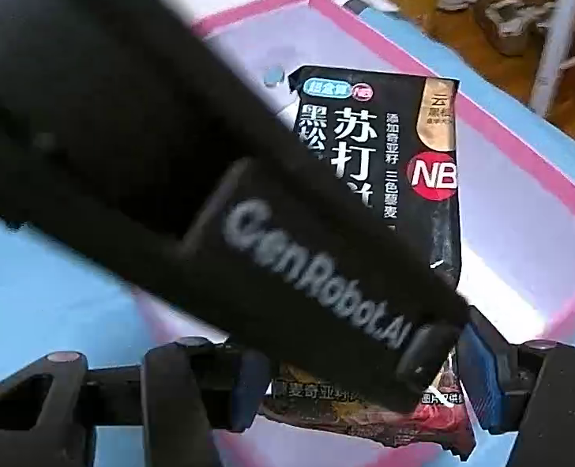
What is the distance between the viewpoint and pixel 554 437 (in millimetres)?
68

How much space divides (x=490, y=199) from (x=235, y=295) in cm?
28.7

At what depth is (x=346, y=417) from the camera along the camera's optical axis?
0.453 ft

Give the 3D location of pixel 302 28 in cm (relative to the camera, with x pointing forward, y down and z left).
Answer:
(40.9, -14.7, -0.9)

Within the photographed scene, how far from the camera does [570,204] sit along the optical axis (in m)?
0.27

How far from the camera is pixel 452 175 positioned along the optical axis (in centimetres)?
17.1

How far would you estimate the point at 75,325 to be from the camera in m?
0.36

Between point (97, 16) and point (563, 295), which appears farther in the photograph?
point (563, 295)

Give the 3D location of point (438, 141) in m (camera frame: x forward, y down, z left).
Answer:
(0.176, -0.028, -0.046)

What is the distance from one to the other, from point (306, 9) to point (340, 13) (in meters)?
0.04

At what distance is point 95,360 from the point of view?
34.8cm

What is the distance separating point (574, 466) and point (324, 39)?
374mm

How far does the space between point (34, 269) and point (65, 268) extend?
2.5cm

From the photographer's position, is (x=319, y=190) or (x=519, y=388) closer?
(x=319, y=190)

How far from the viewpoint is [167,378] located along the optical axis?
3.62 inches

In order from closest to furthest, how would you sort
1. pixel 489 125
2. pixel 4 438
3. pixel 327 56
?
1. pixel 4 438
2. pixel 489 125
3. pixel 327 56

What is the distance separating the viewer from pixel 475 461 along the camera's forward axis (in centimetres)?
29.5

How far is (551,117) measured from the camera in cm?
111.5

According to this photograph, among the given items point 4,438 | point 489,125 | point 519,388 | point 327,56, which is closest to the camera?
point 4,438

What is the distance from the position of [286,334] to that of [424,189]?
0.11 m

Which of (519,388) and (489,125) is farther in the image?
(489,125)

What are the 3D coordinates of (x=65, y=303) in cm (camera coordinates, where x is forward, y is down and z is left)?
(37.6, 4.8, 14.9)

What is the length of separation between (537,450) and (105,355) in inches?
12.71
